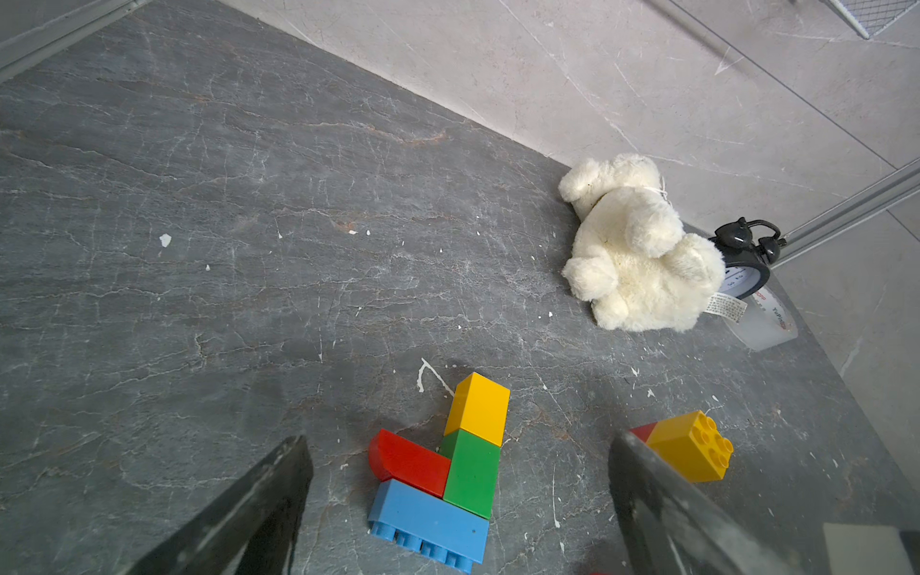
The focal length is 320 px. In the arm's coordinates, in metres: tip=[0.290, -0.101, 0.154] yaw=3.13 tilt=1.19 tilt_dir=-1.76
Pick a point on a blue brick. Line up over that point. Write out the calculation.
Blue brick: pixel (413, 520)
Going straight down, the gripper lands at: (373, 502)
Offset right in the image: about 0.021 m
Offset up in the image: about -0.007 m
Image right, in the arm's axes = (cos(yaw), sin(yaw)) = (cos(3.13), sin(3.13)) = (-1.000, 0.012)
Image up, in the arm's axes = (-sin(yaw), cos(yaw)) = (-0.012, -1.000)
Move = offset right * image right + offset up * image up = 0.021 * (-1.000, 0.012) + (-0.007) * (-0.012, -1.000) = (-0.021, 0.007) m
Goal = tip + move = (0.290, -0.101) + (-0.021, 0.007) = (0.269, -0.094) m
Distance to move = sqrt((-0.021)^2 + 0.007^2) = 0.022 m
Lined up already (within 0.02 m)? 0.022 >= 0.02, so no
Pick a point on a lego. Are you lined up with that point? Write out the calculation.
Lego: pixel (400, 460)
Going straight down, the gripper lands at: (373, 502)
Offset right in the image: about 0.011 m
Offset up in the image: about 0.019 m
Image right, in the arm's axes = (cos(yaw), sin(yaw)) = (cos(3.13), sin(3.13)) = (-1.000, 0.012)
Image up, in the arm's axes = (-sin(yaw), cos(yaw)) = (-0.012, -1.000)
Move = offset right * image right + offset up * image up = 0.011 * (-1.000, 0.012) + 0.019 * (-0.012, -1.000) = (-0.011, -0.019) m
Goal = tip + move = (0.290, -0.101) + (-0.011, -0.019) = (0.279, -0.120) m
Distance to move = sqrt((-0.011)^2 + (-0.019)^2) = 0.022 m
Lined up (within 0.02 m)? 0.022 >= 0.02, so no
